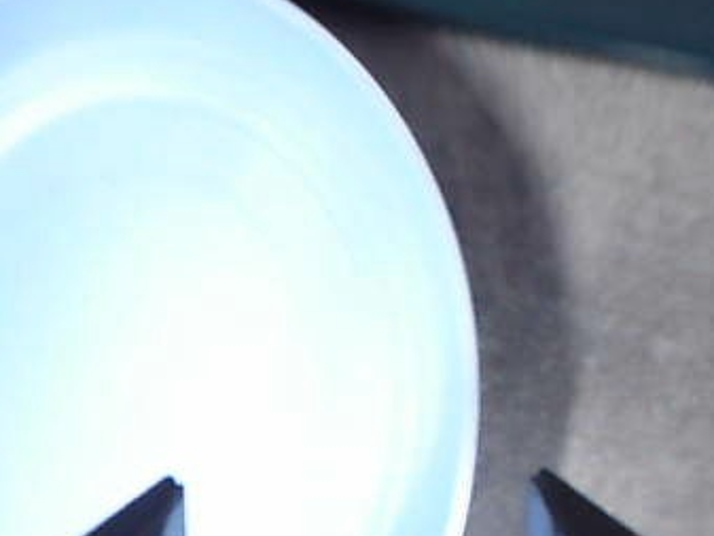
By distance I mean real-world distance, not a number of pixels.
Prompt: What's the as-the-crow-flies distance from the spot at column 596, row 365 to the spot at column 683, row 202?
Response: 3.6 cm

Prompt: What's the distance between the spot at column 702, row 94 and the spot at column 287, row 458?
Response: 11.5 cm

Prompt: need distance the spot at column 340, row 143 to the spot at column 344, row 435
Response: 6.4 cm

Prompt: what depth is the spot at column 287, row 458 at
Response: 21.1 cm

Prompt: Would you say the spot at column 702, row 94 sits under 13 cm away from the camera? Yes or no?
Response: No

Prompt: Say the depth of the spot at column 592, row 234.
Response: 19.3 cm

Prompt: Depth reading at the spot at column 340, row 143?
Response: 21.1 cm

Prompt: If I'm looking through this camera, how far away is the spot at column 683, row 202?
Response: 18.7 cm

